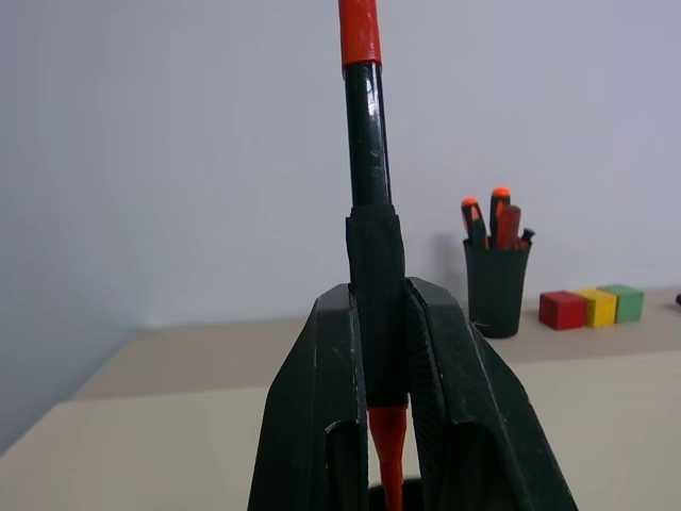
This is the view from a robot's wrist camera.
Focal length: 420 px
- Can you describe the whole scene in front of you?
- My dark gripper is holding a slim black object with red ends upright in the foreground. Behind it is a pale surface with a black container of red, orange and black tools or pens, and a row of red, yellow and green blocks to its right. A plain, light-coloured wall fills the background.
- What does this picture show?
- It shows a dark gripper holding a slim black and red object, with a black container of tools or pens and three coloured blocks on a pale surface behind it.
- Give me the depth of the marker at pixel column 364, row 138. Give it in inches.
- 3.9 inches.
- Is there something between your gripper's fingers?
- Yes, a slim black object with red ends is held between them.
